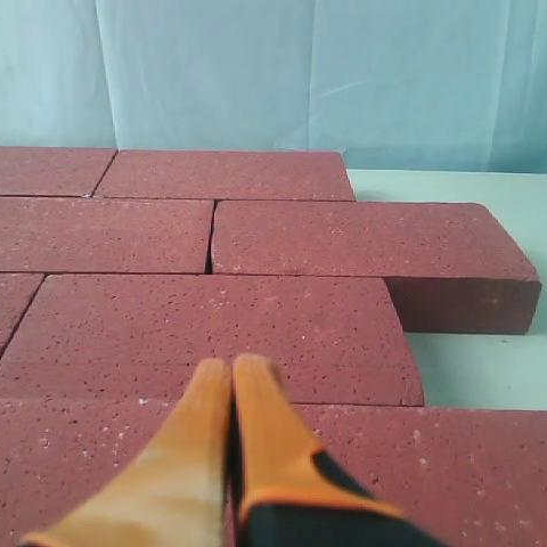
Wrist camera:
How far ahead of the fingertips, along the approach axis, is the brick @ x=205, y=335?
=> around 20.1 centimeters
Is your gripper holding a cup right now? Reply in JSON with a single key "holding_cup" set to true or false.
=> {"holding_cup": false}
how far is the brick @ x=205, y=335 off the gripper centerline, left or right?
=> left 1.7 centimeters
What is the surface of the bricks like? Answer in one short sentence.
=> The bricks have a rough surface dotted with small pits and pale specks.
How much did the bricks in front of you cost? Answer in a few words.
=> Can't tell from the photo.
